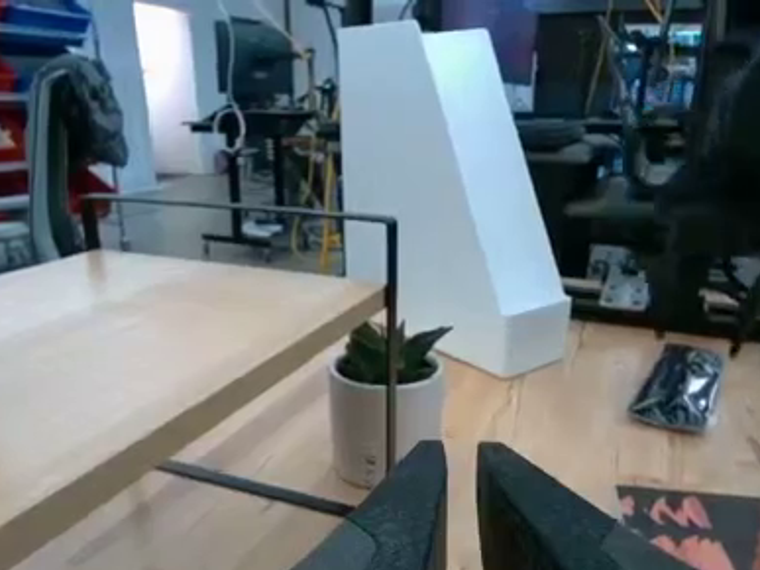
<question>What lateral offset do the fingertips have to make up to be aligned with the small potted plant at (374, 403)?
Options: 3.2 cm right | 3.2 cm left</question>
<answer>3.2 cm left</answer>
